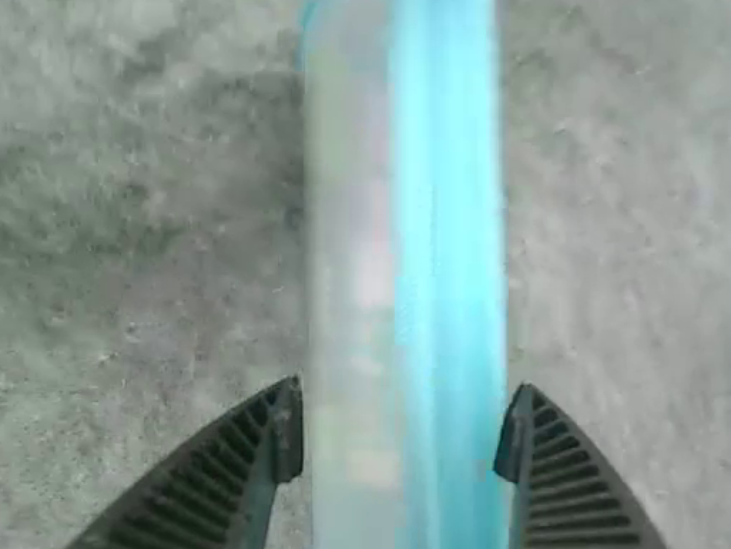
> Roughly how far is point (22, 188) from point (533, 170) in the actual scene in millimetres? No need to be exact. Spell it out.
two hundred millimetres
> At what distance from the camera does point (684, 260) appear in millimetres? No need to be exact. Spell it out.
three hundred four millimetres
> Let me know the depth of point (533, 170). In millimetres, please. No need to be exact. Spell it out.
two hundred eighty-three millimetres
> Could you check which is nearer to the camera, point (22, 188) or point (620, 442)?
point (22, 188)
> Estimate, in the real 3D scene, the distance from point (620, 442) to point (556, 34). In millimetres, please. No need to be exact. Spell it out.
one hundred eighty-four millimetres
> How far off is point (612, 308) from whoever took this picture in millimetres? No need to be exact. Spell it out.
two hundred eighty-six millimetres
> Guess how far point (576, 24) is from the lens. In millimetres, please. No need to be exact. Spell it out.
three hundred three millimetres
